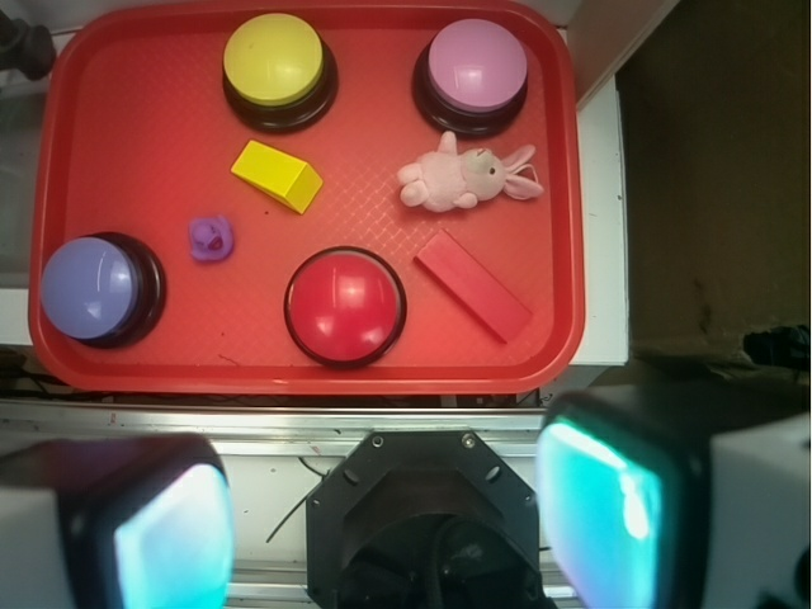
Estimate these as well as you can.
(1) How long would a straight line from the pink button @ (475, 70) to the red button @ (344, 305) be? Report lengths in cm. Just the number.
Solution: 18.9
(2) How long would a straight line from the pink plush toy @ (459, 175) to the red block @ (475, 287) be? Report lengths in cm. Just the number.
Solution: 8.1
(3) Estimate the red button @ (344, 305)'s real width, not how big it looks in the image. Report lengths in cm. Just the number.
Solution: 8.4
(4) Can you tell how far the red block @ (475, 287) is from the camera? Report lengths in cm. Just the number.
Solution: 30.4
